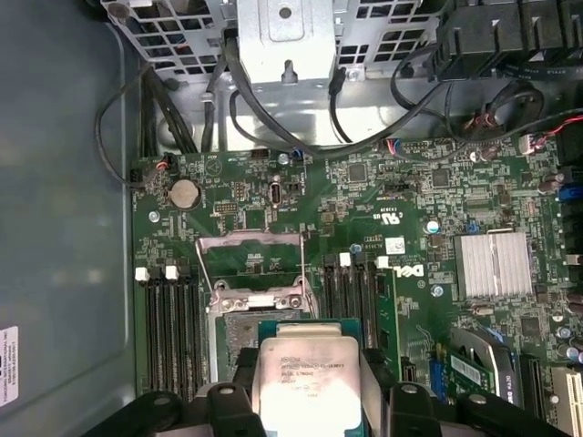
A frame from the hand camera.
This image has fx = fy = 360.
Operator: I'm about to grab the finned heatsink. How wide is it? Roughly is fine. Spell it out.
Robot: five centimetres
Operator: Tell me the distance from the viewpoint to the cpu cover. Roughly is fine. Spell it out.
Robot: twenty-five centimetres
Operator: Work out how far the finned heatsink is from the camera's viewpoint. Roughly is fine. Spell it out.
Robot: twenty-four centimetres
